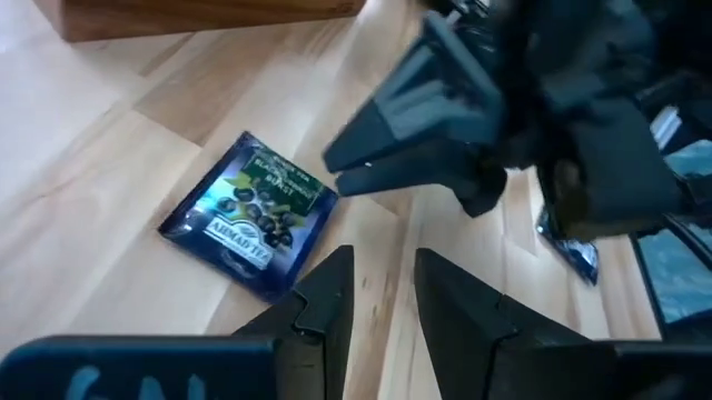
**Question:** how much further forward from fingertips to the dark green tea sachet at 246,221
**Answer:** 2.6 in

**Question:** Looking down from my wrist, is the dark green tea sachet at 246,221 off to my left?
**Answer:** yep

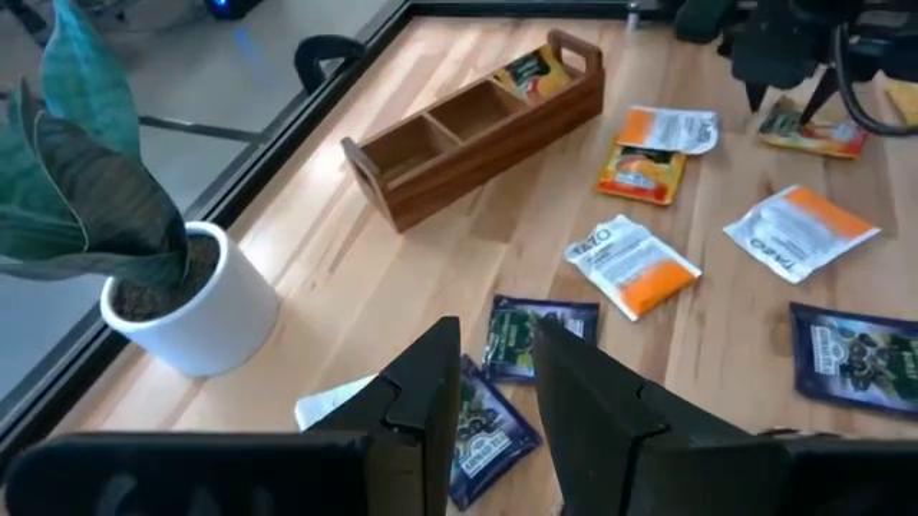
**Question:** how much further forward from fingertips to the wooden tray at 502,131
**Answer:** 13.1 in

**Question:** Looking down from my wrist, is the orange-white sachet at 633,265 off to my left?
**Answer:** nope

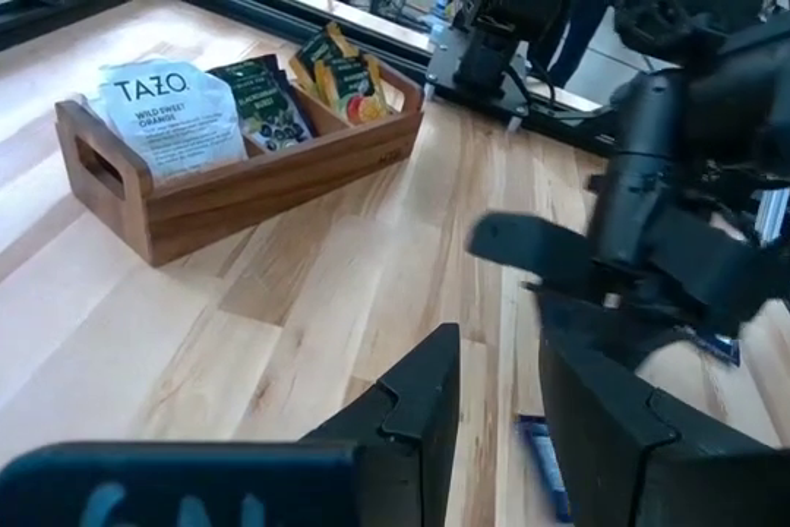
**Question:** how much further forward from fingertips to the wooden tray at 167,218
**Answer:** 6.1 in

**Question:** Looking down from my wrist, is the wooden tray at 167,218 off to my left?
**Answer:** yep

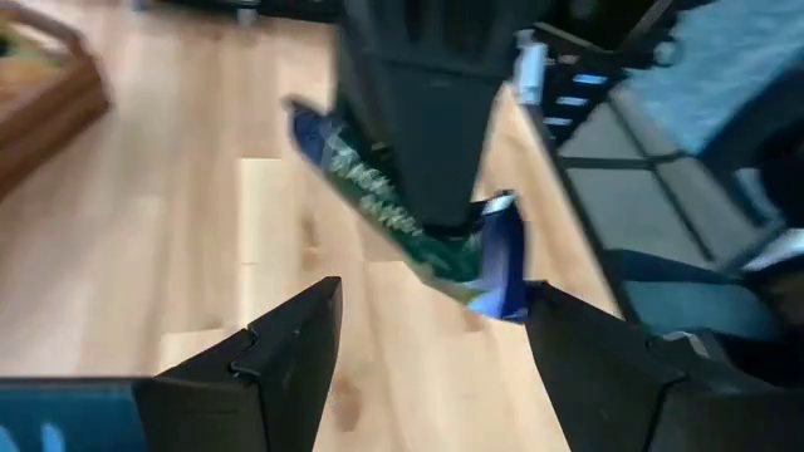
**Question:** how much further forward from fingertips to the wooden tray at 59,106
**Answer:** 7.7 in

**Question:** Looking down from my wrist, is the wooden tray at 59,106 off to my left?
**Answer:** yep

